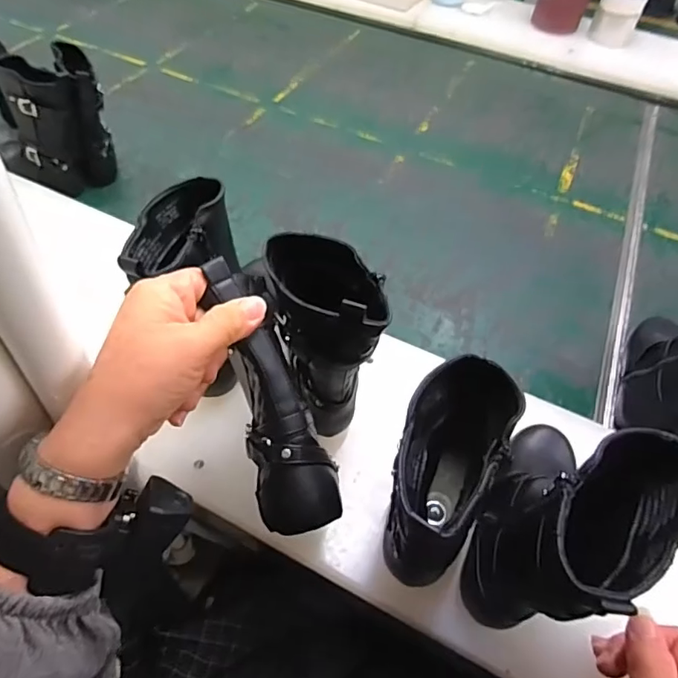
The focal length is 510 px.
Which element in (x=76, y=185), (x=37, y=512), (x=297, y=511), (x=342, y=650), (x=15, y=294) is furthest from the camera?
(x=76, y=185)

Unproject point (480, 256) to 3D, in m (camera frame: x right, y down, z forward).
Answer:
(0.199, -0.118, 0.727)

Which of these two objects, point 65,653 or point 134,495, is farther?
point 134,495

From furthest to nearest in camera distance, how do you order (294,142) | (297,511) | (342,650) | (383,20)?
(383,20) → (294,142) → (342,650) → (297,511)

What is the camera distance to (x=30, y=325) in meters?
0.241

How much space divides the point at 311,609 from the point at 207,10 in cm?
126.9

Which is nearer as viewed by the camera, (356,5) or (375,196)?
(375,196)

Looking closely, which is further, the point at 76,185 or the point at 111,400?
the point at 76,185

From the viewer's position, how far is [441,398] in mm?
309

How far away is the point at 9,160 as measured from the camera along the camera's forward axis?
2.294 feet

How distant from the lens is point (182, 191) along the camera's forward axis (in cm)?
38.1

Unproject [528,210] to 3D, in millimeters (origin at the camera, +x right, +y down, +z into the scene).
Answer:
(297, -204, 806)

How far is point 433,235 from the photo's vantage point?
0.744 metres

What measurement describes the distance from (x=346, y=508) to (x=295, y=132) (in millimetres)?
660

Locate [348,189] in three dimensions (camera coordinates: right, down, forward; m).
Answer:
(0.014, -0.230, 0.781)

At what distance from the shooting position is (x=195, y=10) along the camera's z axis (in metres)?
1.171

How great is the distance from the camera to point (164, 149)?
0.798 metres

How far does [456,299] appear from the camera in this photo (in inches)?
26.11

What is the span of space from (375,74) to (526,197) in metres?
0.416

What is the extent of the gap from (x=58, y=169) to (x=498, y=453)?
691 mm

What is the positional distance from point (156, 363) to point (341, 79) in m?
0.896

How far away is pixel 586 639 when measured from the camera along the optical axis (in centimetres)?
39.0

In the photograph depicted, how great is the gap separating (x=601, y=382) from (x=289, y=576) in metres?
0.412
